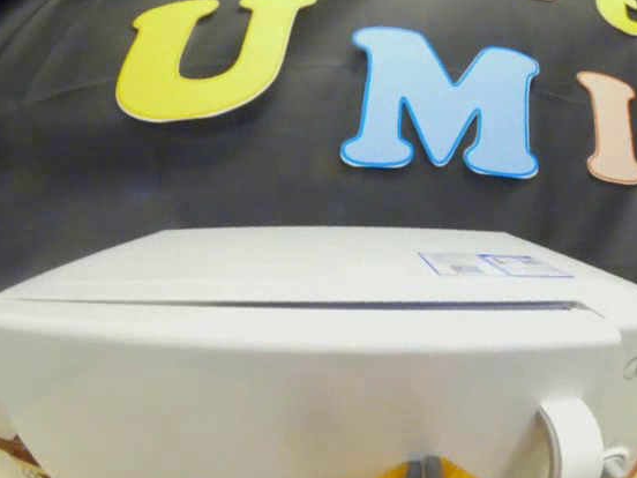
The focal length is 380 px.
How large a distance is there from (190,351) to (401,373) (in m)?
0.080

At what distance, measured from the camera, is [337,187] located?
607 mm

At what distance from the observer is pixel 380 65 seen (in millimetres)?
584

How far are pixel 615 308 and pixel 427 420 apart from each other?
4.43 inches

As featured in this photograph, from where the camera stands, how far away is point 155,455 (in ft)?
0.464

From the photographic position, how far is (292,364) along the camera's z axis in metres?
0.125

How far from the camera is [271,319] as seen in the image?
13.5 centimetres

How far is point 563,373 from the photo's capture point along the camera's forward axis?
0.116 m

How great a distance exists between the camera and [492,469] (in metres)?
0.124

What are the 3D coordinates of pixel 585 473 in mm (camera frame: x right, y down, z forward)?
(102, 106, 89)

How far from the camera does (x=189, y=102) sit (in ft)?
1.906

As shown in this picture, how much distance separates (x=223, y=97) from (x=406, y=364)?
606 millimetres

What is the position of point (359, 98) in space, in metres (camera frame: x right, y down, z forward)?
(0.053, -0.274, 0.592)

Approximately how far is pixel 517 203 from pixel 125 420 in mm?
674

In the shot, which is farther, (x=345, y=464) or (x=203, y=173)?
(x=203, y=173)

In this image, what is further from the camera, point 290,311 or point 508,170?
point 508,170

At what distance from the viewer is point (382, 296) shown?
6.20 inches

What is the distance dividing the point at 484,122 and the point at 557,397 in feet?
1.952

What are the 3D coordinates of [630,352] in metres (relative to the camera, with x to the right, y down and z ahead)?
(0.145, 0.056, 0.119)

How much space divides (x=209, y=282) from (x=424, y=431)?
133 mm
